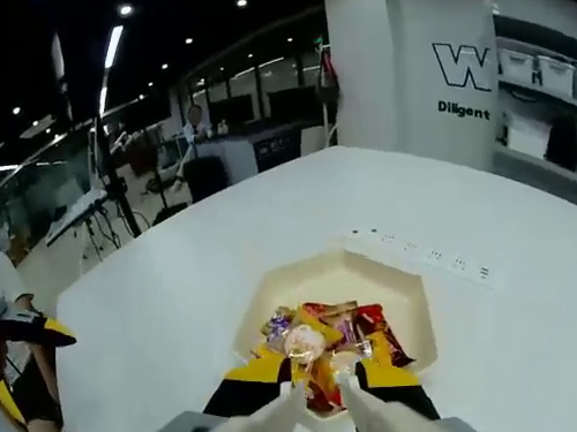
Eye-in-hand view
Is the camera more than 18 centimetres away from the surface at column 322, row 240? yes
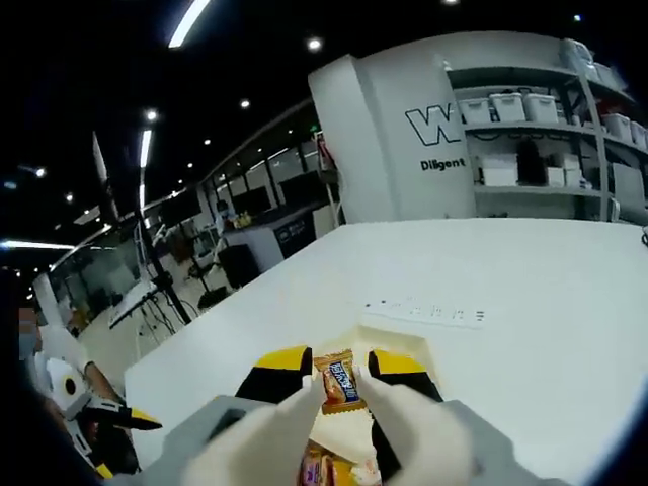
Is the camera more than 400 centimetres away from the surface at column 421, row 94? no
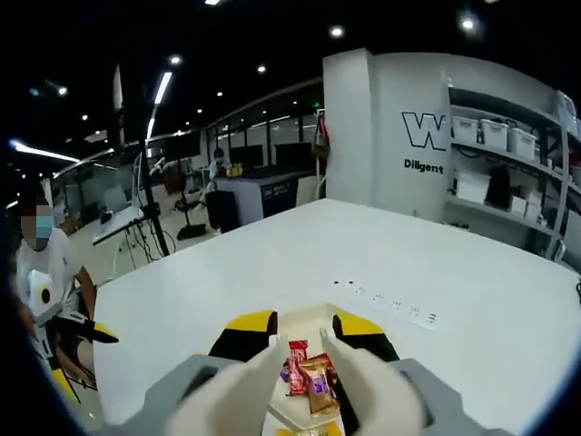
Is the camera more than 20 centimetres away from the surface at column 252, row 282? yes
